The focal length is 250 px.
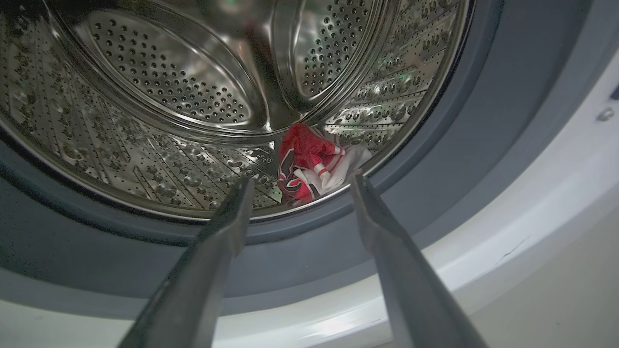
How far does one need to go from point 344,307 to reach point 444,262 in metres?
0.11

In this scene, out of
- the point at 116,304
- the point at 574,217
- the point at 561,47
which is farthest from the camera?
the point at 574,217

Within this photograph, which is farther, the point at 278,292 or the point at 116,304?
the point at 278,292

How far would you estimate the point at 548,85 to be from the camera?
0.13 m

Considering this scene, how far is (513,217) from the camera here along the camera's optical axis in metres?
0.20

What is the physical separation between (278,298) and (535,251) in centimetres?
22.9

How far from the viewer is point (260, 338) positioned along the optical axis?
26.1 centimetres

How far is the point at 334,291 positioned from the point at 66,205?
0.716ft

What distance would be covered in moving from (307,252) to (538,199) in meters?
0.19

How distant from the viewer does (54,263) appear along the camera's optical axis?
13.5 cm

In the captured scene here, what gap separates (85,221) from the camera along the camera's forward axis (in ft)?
0.52

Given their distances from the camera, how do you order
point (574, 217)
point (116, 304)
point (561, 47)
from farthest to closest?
point (574, 217), point (116, 304), point (561, 47)

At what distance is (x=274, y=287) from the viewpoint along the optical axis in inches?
8.19

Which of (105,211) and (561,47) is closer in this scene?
(561,47)

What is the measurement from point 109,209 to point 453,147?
0.877 feet

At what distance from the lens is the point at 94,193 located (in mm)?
169

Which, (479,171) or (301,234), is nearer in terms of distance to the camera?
(479,171)

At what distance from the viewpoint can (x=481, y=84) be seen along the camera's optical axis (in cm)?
18.3

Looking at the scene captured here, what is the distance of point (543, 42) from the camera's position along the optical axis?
133 millimetres

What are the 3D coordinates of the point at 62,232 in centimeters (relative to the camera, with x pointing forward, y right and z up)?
(14.3, -14.9, -3.5)

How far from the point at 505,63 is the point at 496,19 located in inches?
1.24

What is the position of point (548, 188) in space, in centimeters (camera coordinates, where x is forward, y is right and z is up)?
(17.8, 17.6, -1.1)

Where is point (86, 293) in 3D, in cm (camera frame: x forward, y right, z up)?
(14.6, -13.6, -7.3)
